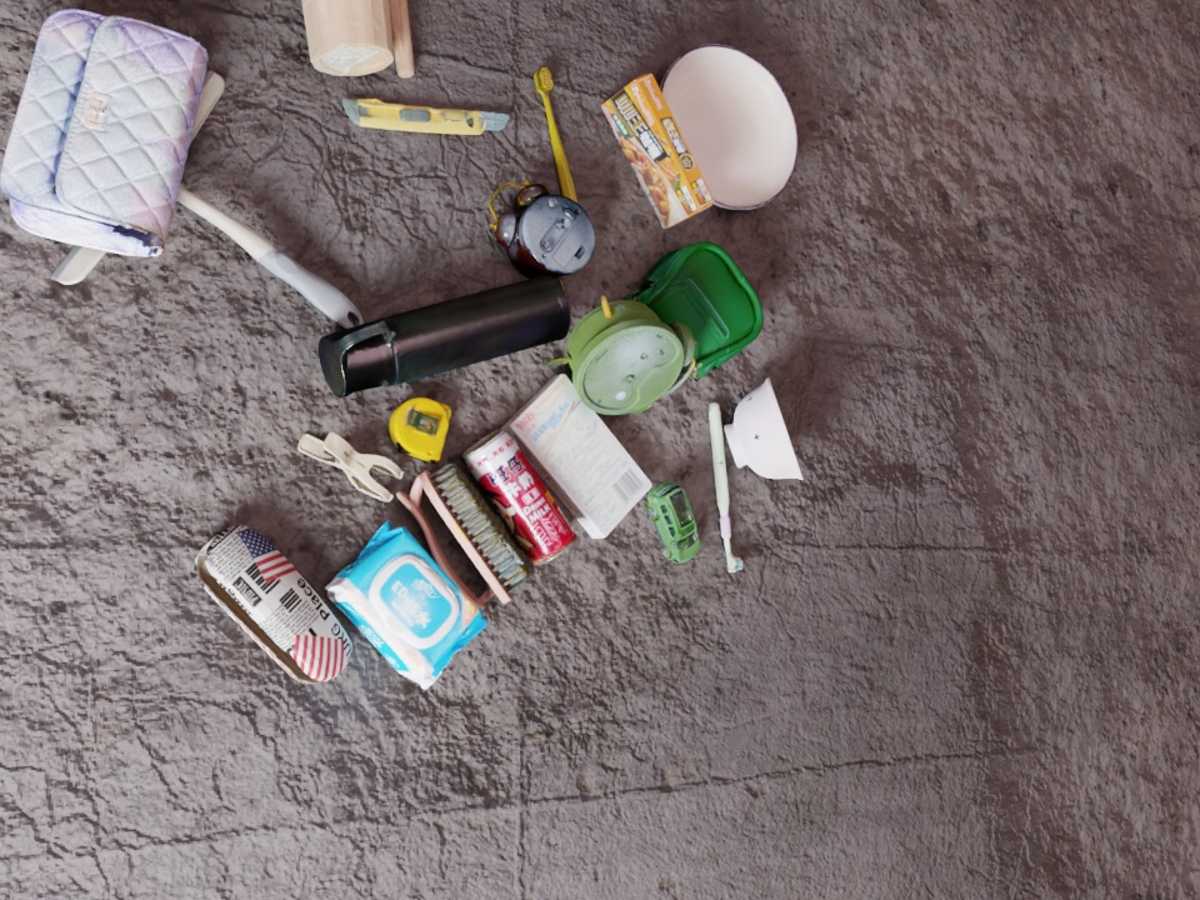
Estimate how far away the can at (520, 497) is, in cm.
113.4
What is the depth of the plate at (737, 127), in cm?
131.1
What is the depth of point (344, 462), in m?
1.049
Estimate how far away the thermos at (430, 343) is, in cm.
109.9
